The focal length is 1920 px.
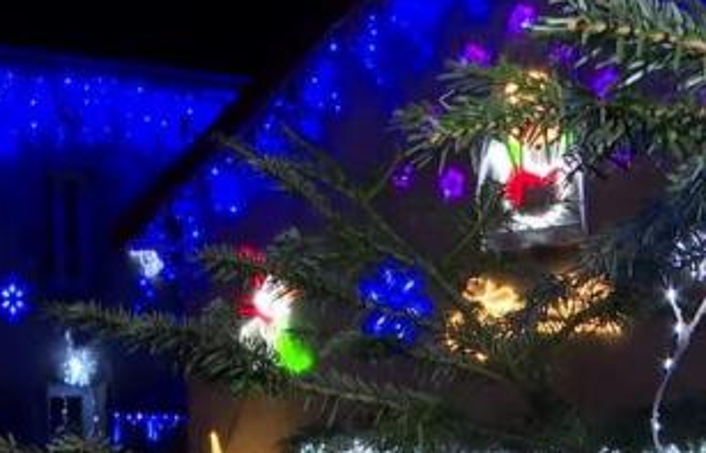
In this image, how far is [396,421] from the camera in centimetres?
273

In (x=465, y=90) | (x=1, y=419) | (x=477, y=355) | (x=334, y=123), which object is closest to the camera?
(x=465, y=90)

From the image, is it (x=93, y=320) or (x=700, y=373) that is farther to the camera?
(x=700, y=373)

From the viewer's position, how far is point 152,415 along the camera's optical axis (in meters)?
25.2

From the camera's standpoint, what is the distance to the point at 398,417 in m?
2.74

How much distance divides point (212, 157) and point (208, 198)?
1.39 ft

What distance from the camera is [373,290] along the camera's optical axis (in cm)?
315

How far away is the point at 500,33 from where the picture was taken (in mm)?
11317

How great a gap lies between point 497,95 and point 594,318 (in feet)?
2.70

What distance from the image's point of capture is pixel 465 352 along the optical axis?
2858 mm

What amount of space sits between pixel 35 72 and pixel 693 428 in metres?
20.4

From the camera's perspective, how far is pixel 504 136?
2.25 m

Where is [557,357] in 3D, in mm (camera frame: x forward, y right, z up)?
(2923, 308, -197)

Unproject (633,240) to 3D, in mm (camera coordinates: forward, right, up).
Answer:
(2729, 394, -19)

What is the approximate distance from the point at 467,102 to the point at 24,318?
898 inches

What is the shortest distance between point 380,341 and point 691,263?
491 millimetres

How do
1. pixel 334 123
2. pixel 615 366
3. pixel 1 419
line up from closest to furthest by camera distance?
pixel 615 366 → pixel 334 123 → pixel 1 419

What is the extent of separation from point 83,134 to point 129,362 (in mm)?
3159

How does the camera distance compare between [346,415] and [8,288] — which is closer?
[346,415]

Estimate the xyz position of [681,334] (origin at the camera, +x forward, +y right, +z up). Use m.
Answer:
(4.91, 0.83, -0.27)

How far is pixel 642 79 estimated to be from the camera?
2.14 meters

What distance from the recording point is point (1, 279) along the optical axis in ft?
80.0

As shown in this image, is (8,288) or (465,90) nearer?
(465,90)
